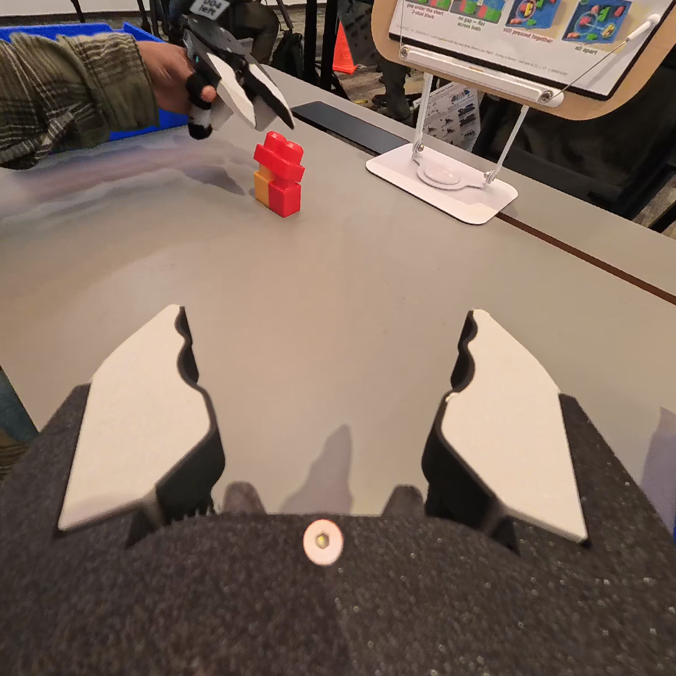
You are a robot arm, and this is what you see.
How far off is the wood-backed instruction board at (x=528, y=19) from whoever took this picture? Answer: 34.2 centimetres
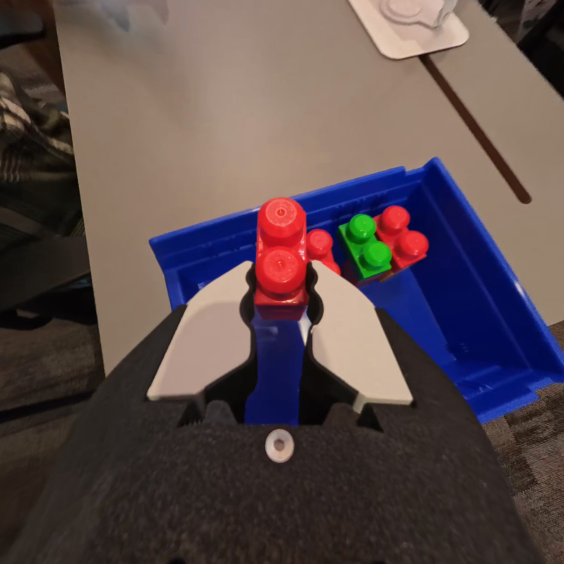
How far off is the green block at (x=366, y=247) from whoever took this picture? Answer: 22.9 centimetres
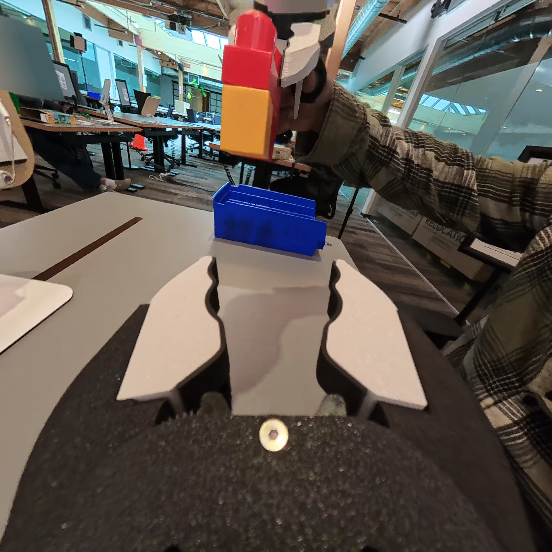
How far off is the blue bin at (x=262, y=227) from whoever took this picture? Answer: 57.8 centimetres
